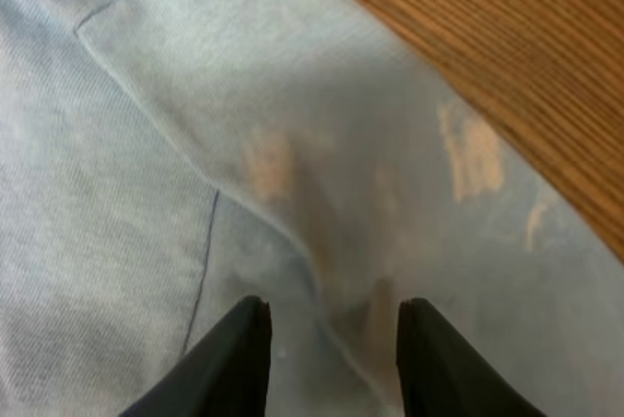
**The fabric at (x=161, y=140): nearer than 3 cm to the end effector's fingertips? (Y/N)**
N

